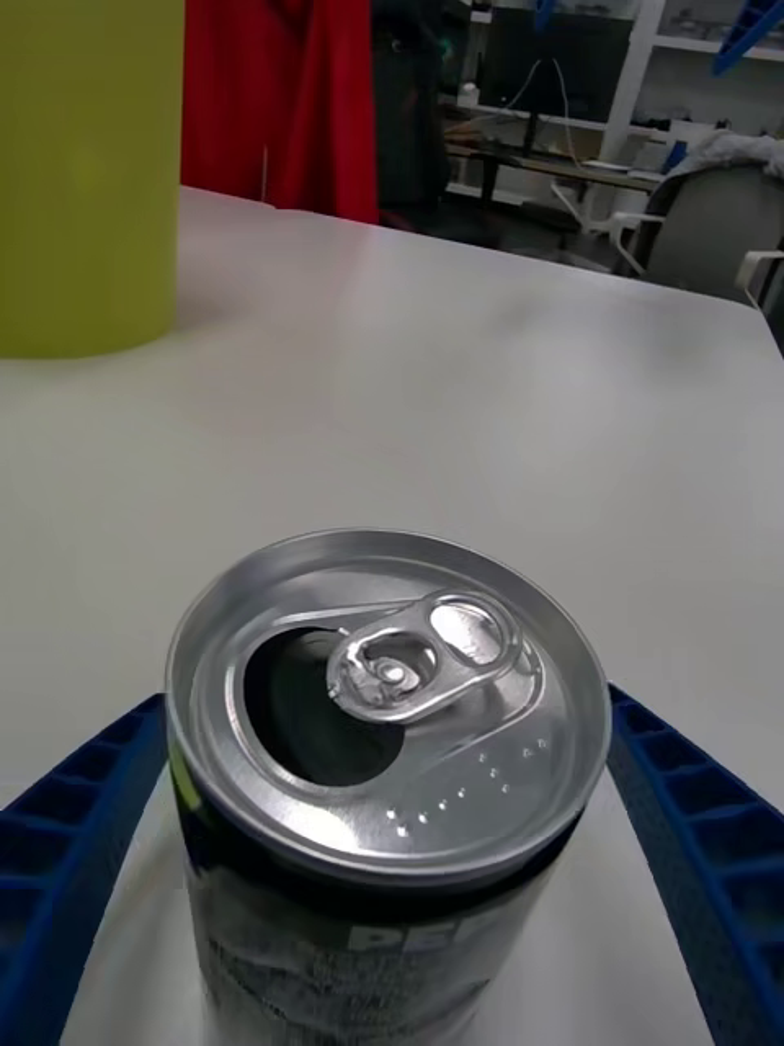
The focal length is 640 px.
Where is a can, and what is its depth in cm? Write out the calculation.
Location: (366, 786)
Edge pixels: (175, 787), (592, 787)
Size in the image = 592 - 175 = 417 px
Actual size ~ 4.5 cm
Depth = focal length * actual size / size in the image = 640 * 4.5 / 417 = 6.9 cm
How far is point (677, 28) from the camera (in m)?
3.483
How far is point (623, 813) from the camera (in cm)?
18.0
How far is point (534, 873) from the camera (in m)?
0.066
